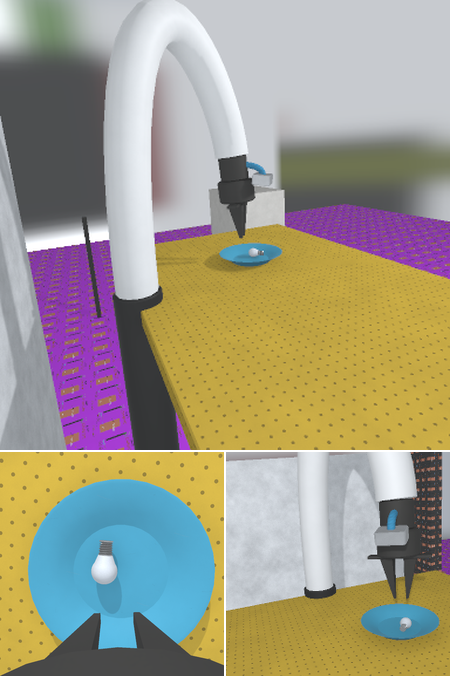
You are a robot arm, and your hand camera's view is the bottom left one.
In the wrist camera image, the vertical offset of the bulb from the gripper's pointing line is 27 mm up.
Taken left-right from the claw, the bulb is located 9 mm left.
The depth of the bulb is 159 mm.
